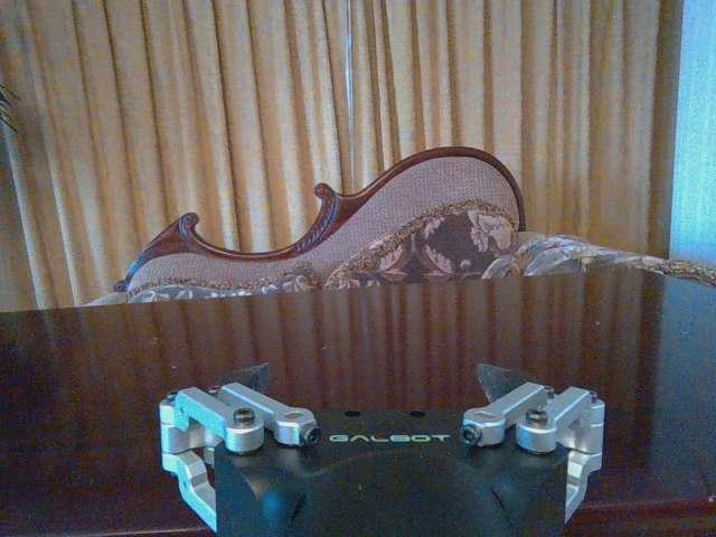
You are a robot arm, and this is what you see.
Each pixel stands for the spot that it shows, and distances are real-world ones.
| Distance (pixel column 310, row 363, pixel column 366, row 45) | 211.1 centimeters. |
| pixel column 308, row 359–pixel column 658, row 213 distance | 248.7 centimeters. |
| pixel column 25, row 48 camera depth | 211.2 centimeters. |
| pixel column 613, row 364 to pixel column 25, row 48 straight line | 277.7 centimeters. |
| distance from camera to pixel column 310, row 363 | 39.3 centimeters. |
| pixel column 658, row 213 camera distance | 224.4 centimeters. |
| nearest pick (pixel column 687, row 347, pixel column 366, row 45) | Pixel column 687, row 347. |
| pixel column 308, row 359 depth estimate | 39.9 centimeters. |
